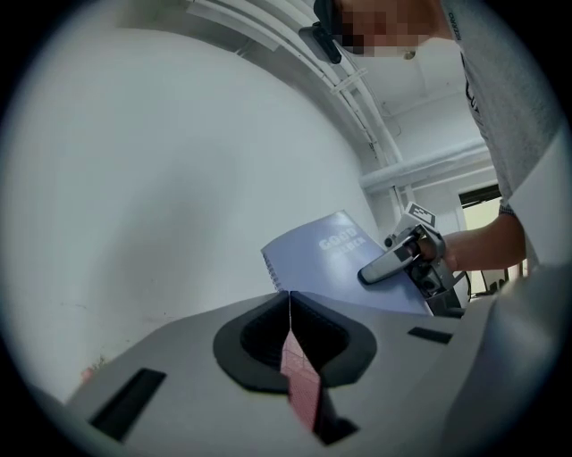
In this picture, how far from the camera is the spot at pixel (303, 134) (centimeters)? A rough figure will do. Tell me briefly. 72cm.
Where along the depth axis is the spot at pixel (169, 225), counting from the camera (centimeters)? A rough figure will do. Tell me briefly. Depth: 28cm.
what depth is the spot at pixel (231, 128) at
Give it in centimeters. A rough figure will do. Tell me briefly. The depth is 42cm.
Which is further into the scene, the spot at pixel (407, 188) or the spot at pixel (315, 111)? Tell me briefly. I'd go with the spot at pixel (407, 188).
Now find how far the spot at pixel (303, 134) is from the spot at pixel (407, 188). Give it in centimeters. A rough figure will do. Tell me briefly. Around 126cm, point to point.
